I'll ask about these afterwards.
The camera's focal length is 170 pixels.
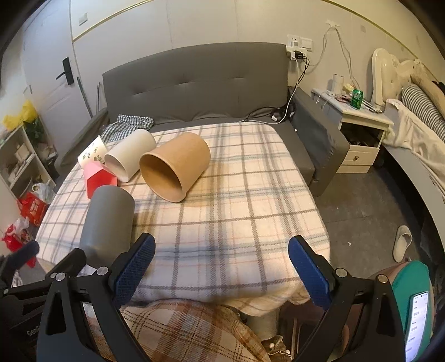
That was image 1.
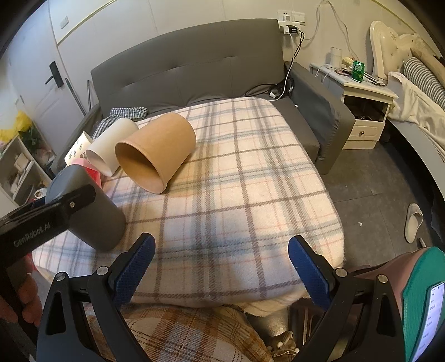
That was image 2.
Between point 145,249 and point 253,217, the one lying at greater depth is point 253,217.
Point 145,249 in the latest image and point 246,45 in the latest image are 0.950 m apart.
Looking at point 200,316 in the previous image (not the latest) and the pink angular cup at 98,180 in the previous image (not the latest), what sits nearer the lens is point 200,316 in the previous image (not the latest).
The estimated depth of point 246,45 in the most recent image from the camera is 0.644 m.
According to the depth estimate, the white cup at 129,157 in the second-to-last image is 0.278 m from the camera.
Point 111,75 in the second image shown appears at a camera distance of 0.715 m.
